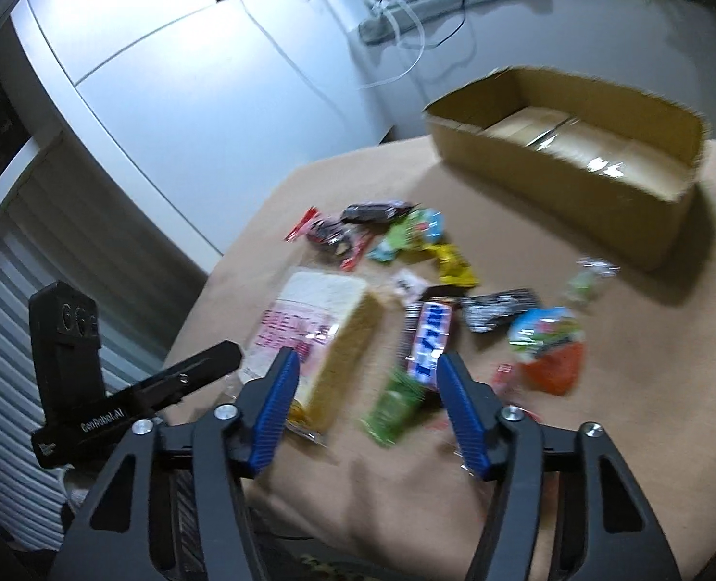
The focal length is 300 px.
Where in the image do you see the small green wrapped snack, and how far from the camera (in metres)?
(393,409), 0.155 metres

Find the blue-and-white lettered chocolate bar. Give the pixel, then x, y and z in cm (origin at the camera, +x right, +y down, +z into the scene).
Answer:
[431,341], at (4.1, 2.9, 16.2)

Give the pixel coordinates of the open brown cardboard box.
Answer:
[571,154]

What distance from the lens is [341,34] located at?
0.550 meters

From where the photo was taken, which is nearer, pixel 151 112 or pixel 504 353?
pixel 504 353

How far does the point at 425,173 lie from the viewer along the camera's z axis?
301 millimetres

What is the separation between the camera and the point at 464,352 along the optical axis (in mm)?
169

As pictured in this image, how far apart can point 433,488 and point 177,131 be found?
51.0 centimetres

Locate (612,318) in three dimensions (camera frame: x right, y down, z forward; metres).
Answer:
(0.150, 0.019, 0.127)

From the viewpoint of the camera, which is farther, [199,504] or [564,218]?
[564,218]

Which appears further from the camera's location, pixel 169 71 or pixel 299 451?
pixel 169 71

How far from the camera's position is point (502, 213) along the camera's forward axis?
0.218 metres

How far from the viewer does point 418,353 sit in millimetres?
161

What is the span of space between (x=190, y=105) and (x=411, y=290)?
0.440 meters

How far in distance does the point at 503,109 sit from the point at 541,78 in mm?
70

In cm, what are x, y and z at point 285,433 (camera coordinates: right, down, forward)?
(-5.2, 10.3, 19.2)

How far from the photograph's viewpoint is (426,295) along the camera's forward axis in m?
0.189

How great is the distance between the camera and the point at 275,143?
1.591ft

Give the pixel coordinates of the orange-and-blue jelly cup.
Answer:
(549,351)

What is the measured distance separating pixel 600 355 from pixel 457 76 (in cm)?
71.9

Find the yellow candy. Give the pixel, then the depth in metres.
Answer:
[453,265], 0.194 metres

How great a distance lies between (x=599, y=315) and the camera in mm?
133
